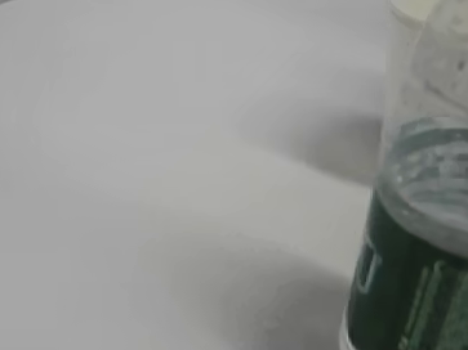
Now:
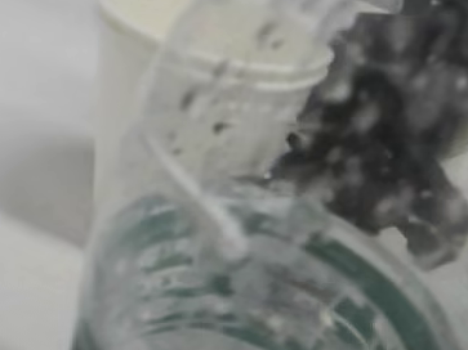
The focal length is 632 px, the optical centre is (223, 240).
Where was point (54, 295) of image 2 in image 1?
[351, 222]
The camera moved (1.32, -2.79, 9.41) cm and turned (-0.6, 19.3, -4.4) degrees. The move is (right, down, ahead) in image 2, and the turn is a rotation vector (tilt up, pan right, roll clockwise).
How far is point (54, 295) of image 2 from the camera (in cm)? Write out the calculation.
Same point in image 1: (351, 222)
Lens distortion: small
Corrected for the turn = (351, 222) rotated by (0.6, -19.3, 4.4) degrees = (137, 217)
Shift in x = 137 − 54 = 83 px
Pixels from centre = 137 − 223 = -86 px
Depth = (focal length × move right − pixels from centre × move ahead) / shift = (632 × 1.32 − (-86) × 9.41) / 83 = (834.24 − (-809.26)) / 83 = 1643.5 / 83 = 19.8 cm
